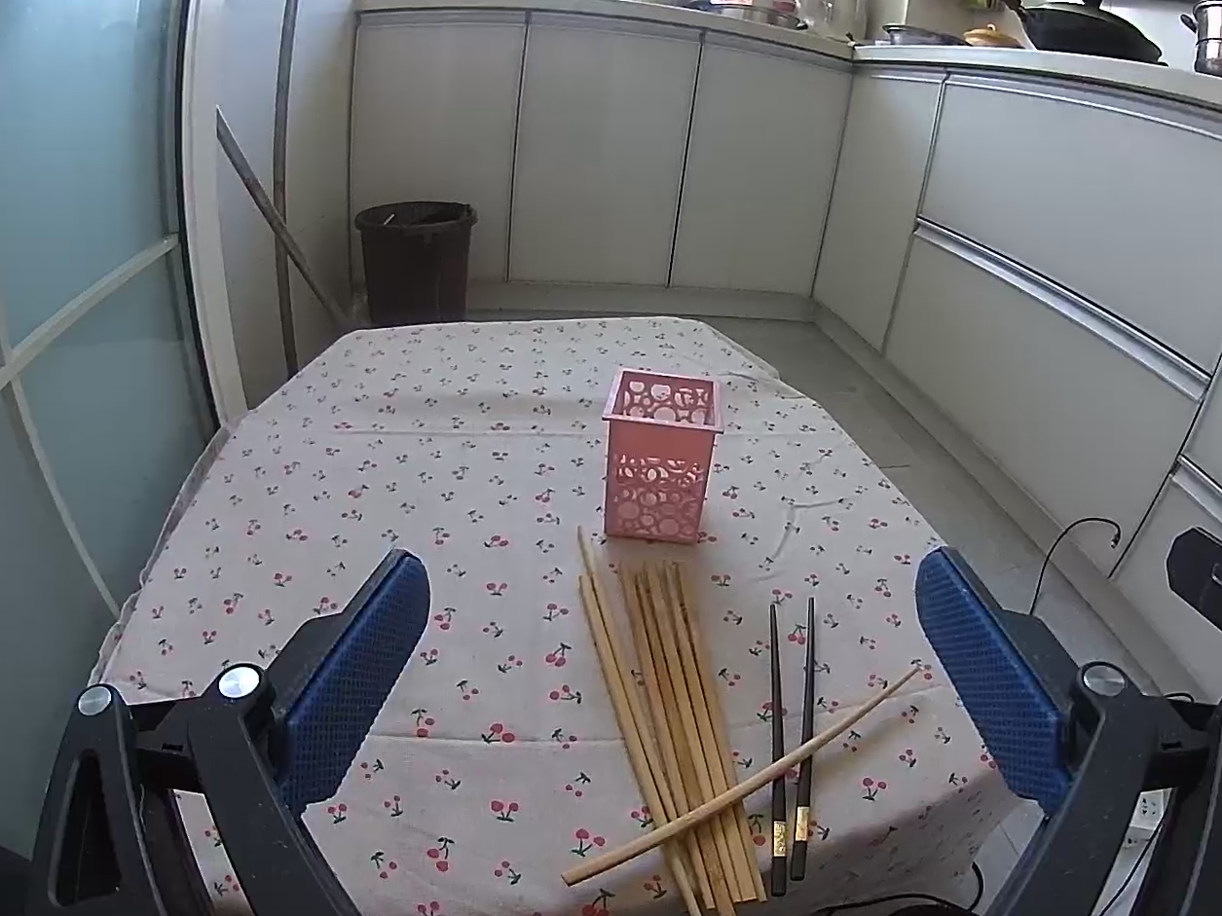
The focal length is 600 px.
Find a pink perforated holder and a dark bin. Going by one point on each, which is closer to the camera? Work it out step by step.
Pink perforated holder: at (647, 481), depth ~ 40.1 cm
Dark bin: at (414, 243), depth ~ 103.6 cm
Compare the depths: 40.1 < 103.6
Closer: pink perforated holder
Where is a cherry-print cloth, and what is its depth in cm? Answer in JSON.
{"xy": [458, 445], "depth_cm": 49.9}
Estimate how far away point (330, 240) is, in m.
1.100
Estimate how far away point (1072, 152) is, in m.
0.726
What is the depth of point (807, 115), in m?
1.364
